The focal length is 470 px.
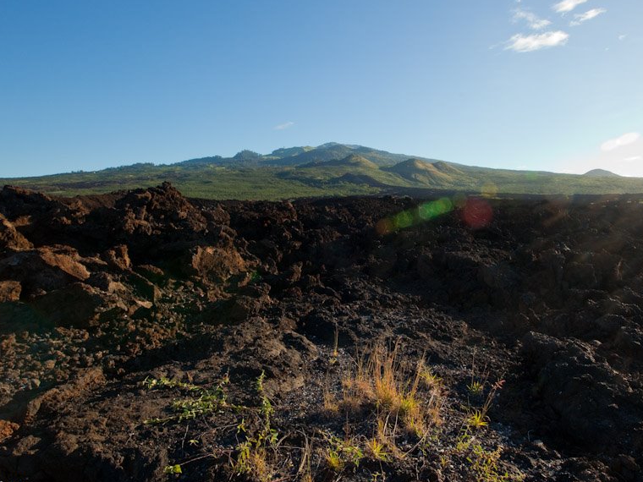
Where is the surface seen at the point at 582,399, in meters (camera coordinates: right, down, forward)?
(2.66, 1.61, 4.73)

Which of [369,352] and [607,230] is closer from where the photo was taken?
[369,352]

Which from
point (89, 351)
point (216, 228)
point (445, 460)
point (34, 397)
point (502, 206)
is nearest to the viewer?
point (445, 460)

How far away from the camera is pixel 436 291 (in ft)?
29.1

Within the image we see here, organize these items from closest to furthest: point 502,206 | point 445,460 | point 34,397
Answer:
point 445,460 → point 34,397 → point 502,206

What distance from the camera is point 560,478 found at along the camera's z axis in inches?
148

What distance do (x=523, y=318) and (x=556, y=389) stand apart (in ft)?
7.69

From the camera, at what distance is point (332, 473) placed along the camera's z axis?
146 inches

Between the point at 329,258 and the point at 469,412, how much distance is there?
6146 mm

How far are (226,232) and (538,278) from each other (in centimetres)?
624

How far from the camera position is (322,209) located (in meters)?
14.7

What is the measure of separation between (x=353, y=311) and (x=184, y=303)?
270cm

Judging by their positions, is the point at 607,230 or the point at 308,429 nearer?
the point at 308,429

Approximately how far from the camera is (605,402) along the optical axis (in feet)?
15.1

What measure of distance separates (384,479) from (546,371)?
2.73 m

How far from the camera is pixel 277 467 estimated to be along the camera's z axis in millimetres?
3817

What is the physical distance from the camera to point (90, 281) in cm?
702

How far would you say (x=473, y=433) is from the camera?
14.4 ft

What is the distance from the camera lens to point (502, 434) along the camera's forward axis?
4.46m

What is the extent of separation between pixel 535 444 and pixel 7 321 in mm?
6308

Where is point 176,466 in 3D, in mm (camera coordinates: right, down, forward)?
(-1118, 1742, 3713)

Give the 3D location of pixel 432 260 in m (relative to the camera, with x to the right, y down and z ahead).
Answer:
(2.31, 0.41, 9.70)

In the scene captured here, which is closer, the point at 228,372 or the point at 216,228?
the point at 228,372
